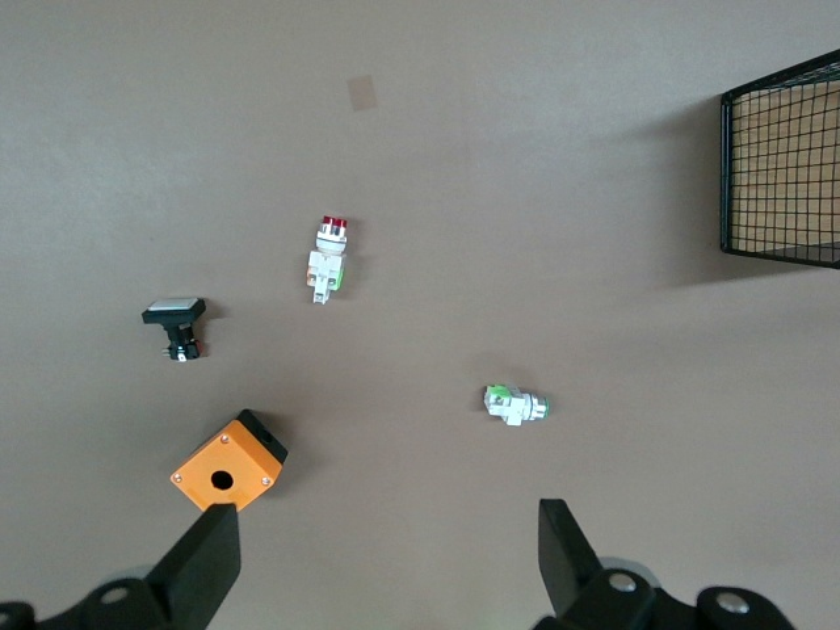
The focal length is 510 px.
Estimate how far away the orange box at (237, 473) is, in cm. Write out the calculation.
Physical size ≈ 7.1 cm
Edges: (208, 443), (258, 496)
Apparent size = √((258 - 208)² + (496 - 443)²) = 73 px
Distance = focal length · physical size / apparent size = 510 · 7.1 / 73 = 49.6 cm
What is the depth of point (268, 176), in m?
0.495
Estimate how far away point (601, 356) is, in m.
0.549
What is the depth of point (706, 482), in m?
0.589
